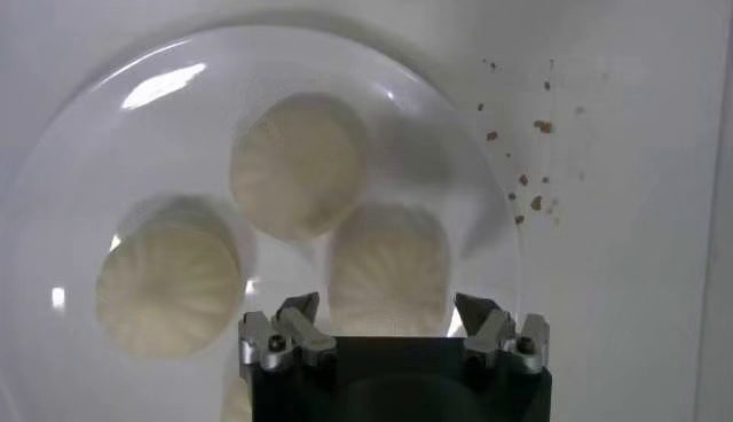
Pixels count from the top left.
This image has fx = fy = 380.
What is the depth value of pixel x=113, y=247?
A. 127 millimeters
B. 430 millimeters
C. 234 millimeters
C
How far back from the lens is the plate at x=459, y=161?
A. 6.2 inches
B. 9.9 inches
B
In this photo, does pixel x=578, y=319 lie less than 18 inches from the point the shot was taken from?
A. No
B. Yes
B
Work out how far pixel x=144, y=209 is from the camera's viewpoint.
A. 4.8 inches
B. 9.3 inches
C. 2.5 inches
B
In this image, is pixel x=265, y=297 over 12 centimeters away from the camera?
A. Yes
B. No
A
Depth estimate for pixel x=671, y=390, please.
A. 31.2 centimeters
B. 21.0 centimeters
A
